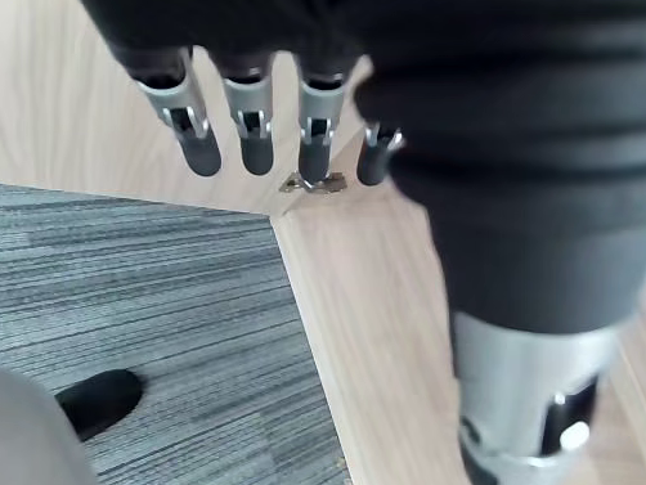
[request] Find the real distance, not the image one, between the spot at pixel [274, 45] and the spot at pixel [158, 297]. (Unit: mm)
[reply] around 558 mm
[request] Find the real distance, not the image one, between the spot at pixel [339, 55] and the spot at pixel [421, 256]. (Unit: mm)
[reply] around 586 mm
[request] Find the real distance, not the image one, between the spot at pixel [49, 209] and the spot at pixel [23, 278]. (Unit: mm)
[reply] around 102 mm
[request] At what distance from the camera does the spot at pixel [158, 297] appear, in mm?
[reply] around 557 mm
